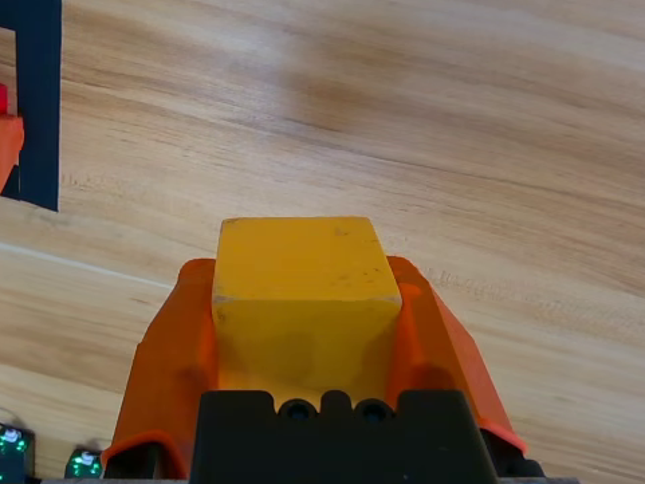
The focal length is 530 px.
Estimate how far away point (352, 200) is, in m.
0.240
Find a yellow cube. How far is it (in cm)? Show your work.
Pixel: (307, 299)
Edge pixels: (213, 311), (398, 311)
Size in the image = 398 - 213 = 185 px
Real size ≈ 4.2 cm
Distance = focal length · real size / size in the image = 530 · 4.2 / 185 = 12.0 cm
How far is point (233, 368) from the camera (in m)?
0.128
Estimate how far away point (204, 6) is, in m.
0.205
